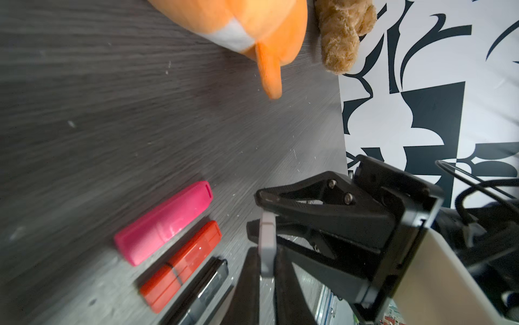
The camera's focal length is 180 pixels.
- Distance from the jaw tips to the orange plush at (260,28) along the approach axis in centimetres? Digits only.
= 4.8
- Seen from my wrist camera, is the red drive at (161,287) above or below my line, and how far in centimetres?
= 2.0 down
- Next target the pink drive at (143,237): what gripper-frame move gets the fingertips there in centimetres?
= 6.4 left, 1.0 up, 0.5 forward
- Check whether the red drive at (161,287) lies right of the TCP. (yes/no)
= No.
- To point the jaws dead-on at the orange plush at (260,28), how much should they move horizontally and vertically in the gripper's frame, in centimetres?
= 0.2 left, 10.1 up
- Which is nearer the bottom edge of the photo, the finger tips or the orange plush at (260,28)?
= The finger tips.
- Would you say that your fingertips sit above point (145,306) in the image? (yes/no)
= Yes.
